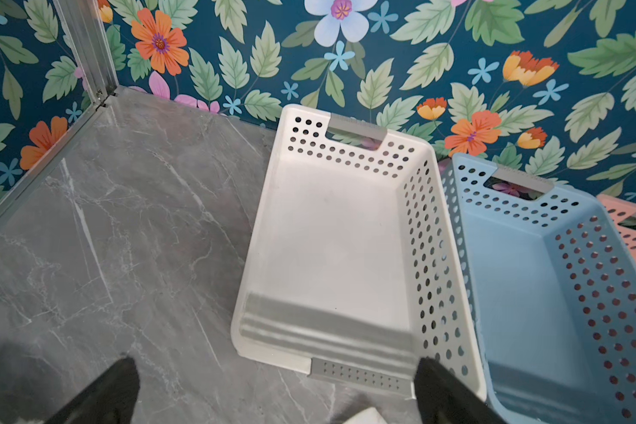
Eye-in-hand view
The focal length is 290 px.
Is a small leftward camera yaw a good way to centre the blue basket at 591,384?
No.
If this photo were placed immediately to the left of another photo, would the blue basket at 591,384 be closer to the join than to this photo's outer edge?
Yes.
